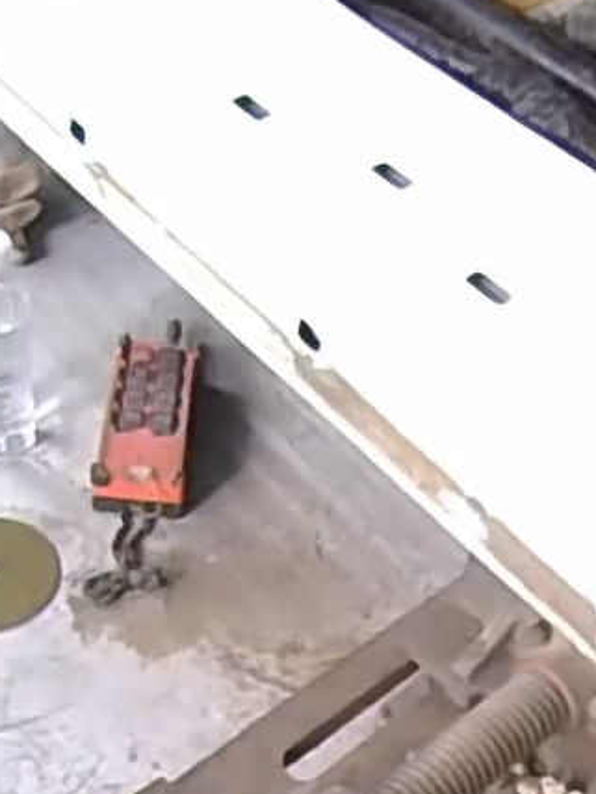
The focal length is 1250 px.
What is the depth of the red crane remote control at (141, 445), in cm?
99.9
